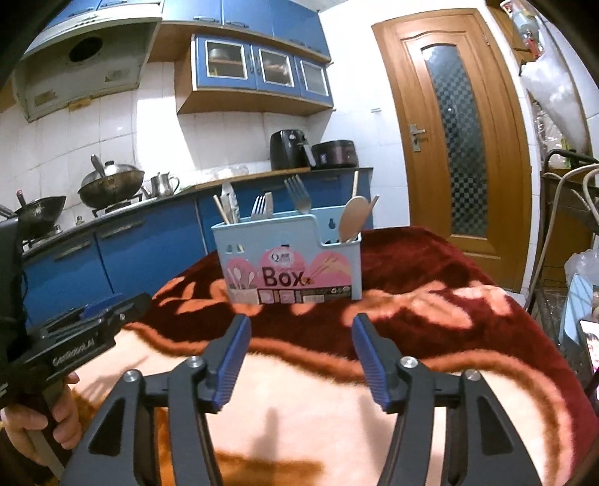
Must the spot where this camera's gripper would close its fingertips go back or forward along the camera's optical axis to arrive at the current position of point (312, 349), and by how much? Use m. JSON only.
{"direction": "forward", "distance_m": 0.066}

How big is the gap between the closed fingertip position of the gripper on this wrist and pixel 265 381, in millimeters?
78

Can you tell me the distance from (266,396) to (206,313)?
16.8 centimetres

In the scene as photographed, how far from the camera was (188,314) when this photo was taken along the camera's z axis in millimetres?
285

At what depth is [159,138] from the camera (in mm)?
964

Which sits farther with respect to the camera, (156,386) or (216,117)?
(216,117)

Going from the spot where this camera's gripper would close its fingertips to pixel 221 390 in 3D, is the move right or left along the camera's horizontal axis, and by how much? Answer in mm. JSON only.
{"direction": "left", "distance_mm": 29}

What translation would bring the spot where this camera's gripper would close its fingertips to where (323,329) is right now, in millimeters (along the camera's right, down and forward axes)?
(22, 33, 93)

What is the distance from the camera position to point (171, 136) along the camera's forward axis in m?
1.01

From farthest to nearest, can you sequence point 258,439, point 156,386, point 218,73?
point 218,73
point 258,439
point 156,386

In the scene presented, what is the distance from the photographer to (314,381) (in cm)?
15.9

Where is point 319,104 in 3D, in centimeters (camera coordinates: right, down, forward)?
(14.0, -111.5, 136.8)

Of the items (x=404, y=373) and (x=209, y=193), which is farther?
(x=209, y=193)

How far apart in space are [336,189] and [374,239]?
878 millimetres

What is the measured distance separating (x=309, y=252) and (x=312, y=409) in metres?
0.17

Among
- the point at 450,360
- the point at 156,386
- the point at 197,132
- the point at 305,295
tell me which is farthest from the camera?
the point at 197,132

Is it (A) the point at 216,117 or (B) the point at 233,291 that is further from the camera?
(A) the point at 216,117

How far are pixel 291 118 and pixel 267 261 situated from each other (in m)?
1.72

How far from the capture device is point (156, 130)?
0.94 meters

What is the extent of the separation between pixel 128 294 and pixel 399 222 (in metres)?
1.60

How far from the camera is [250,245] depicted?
276 mm

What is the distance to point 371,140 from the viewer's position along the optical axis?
140.8 centimetres

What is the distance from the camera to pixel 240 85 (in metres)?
0.93

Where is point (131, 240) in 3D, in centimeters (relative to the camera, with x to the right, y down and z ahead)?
(-54.0, -6.0, 59.0)

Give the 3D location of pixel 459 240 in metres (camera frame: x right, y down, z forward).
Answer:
(1.013, -0.123, 1.208)

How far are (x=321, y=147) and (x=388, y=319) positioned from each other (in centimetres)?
144.3

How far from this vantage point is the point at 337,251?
260 mm
